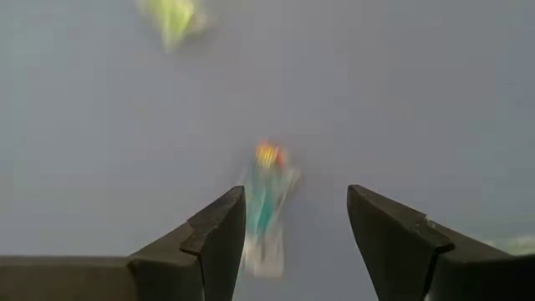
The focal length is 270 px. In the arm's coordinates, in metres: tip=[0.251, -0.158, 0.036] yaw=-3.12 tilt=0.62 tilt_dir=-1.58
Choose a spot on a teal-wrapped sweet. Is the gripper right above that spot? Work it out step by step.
Teal-wrapped sweet: pixel (267, 205)
Going straight down, the gripper lands at: (286, 207)
Error right in the image ≈ -0.011 m
Error up in the image ≈ 0.001 m
Image right, in the arm's axes = (cos(yaw), sin(yaw)) = (cos(-3.12), sin(-3.12)) = (-1.000, -0.022)
Image up, in the arm's axes = (-sin(yaw), cos(yaw)) = (0.022, -1.000)
Move = error right * image right + error up * image up = -0.011 * (-1.000, -0.022) + 0.001 * (0.022, -1.000) = (0.011, -0.001) m
Goal = tip + move = (0.251, -0.158) + (0.011, -0.001) = (0.262, -0.159) m
Length of the move = sqrt(0.011^2 + (-0.001)^2) = 0.011 m
Lined up (within 0.02 m)? 0.011 < 0.02, so yes
